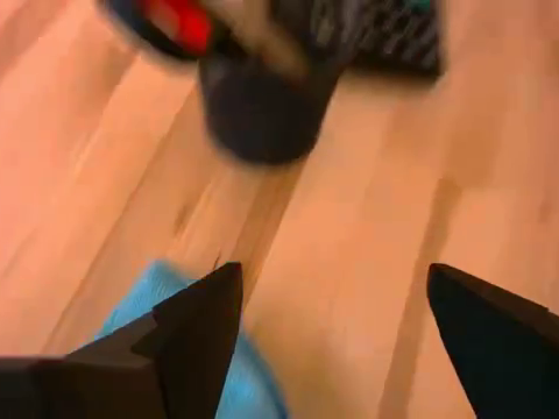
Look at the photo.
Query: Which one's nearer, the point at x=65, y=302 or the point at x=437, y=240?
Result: The point at x=65, y=302
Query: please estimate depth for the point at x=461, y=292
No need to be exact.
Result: 85 mm
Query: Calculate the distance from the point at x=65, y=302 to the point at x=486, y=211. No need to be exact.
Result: 289 mm
